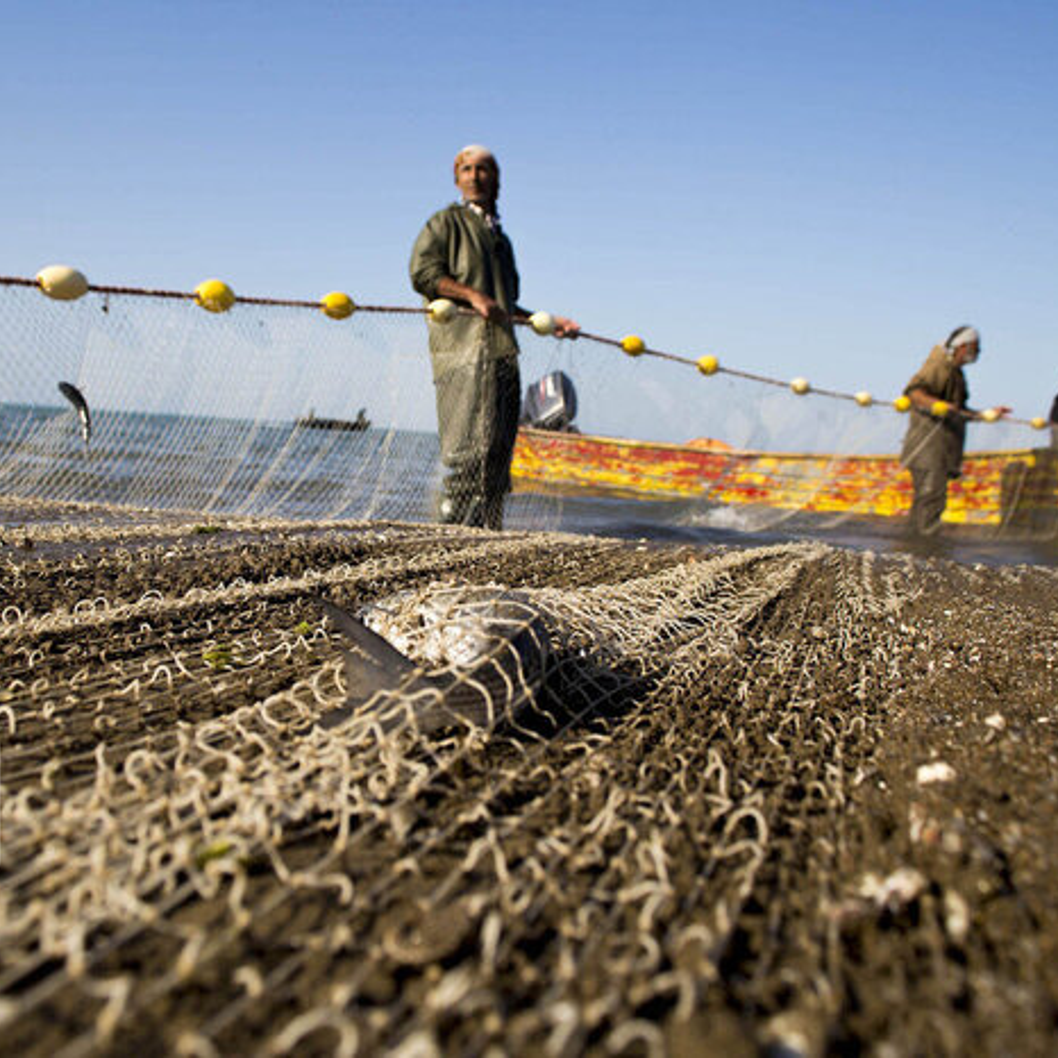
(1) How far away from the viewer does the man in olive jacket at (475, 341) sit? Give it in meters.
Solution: 4.24
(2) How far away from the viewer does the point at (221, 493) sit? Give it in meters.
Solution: 5.30
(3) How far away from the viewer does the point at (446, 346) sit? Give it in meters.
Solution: 4.33
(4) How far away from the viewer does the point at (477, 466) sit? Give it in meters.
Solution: 4.44
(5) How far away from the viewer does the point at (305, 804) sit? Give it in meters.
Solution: 1.59
